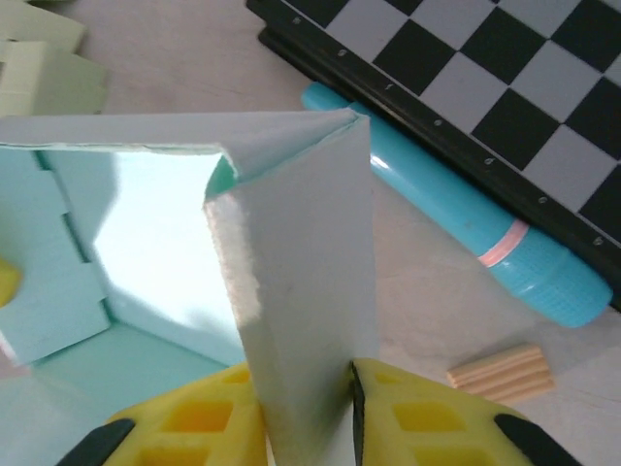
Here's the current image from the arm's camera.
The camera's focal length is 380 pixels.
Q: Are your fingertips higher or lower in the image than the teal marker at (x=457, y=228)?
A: Lower.
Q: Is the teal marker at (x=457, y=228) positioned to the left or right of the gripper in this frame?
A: Right.
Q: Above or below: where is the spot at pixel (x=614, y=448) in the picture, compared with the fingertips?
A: Below.
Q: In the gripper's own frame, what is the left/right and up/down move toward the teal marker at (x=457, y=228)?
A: Right 95 mm, then down 32 mm.
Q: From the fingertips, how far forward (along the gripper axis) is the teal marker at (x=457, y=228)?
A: Approx. 154 mm.
